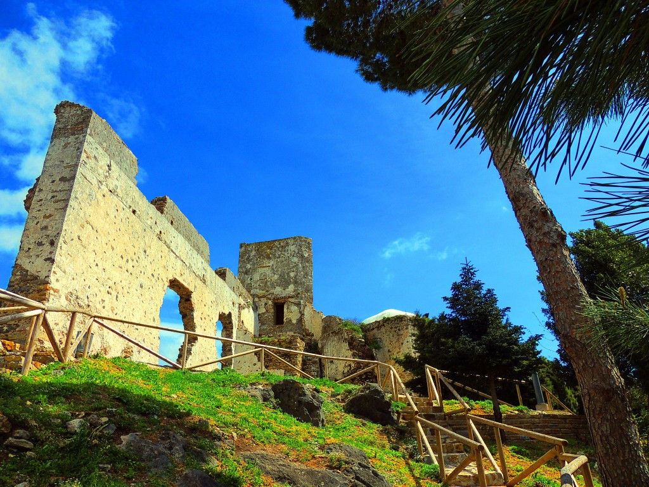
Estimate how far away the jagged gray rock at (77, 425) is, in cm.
449.6
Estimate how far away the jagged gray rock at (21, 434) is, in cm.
406.6
